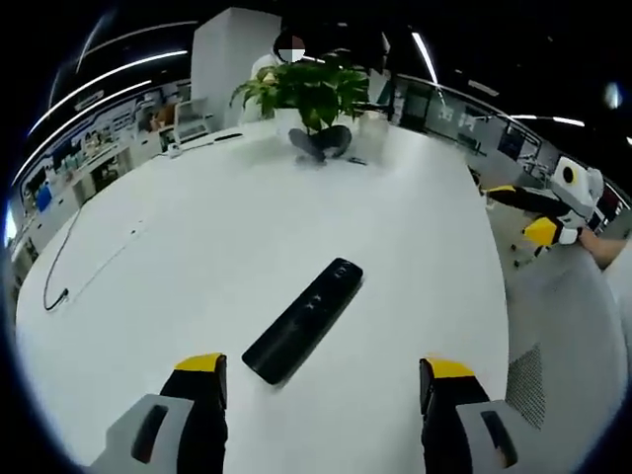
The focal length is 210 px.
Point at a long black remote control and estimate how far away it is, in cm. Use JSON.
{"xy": [288, 341], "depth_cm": 16.3}
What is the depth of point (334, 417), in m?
0.130
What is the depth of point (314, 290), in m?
0.203
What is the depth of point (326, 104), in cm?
43.4
